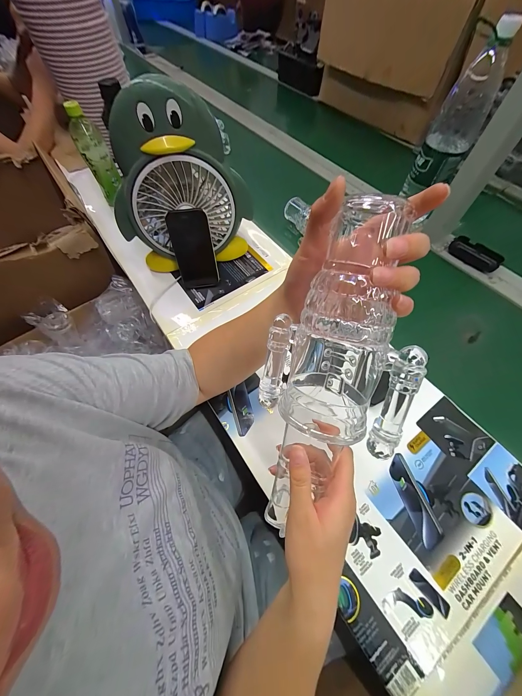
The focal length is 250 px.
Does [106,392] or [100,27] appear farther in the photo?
[100,27]

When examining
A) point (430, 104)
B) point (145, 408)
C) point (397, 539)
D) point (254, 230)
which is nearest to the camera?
point (145, 408)

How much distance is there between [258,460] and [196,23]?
2.530 meters

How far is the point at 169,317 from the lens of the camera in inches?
20.33

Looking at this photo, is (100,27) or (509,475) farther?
(100,27)

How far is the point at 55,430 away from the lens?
0.695ft

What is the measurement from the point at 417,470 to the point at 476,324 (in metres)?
0.330

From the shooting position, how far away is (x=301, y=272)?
21.3 centimetres

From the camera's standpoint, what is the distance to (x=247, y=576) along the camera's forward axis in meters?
0.398

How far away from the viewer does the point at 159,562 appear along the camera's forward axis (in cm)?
23.7

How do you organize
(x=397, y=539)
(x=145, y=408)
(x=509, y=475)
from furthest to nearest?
(x=509, y=475) > (x=397, y=539) > (x=145, y=408)

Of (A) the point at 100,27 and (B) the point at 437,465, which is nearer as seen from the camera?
(B) the point at 437,465

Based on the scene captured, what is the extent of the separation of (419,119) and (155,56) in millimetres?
1653

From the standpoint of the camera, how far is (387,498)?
0.359m

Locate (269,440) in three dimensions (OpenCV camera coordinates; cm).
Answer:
(1.4, 14.6, 39.3)

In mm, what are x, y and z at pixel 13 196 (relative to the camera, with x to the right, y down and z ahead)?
(-776, -476, 780)

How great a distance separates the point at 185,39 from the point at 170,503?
2716 mm

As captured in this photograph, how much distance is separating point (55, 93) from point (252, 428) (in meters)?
1.292

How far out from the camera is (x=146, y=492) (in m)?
0.270

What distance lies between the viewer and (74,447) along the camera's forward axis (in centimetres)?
21.9

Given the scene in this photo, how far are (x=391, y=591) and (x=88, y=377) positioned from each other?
44.2 centimetres

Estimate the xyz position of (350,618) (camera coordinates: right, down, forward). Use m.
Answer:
(0.108, 0.328, 0.302)

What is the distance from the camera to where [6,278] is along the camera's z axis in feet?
1.974
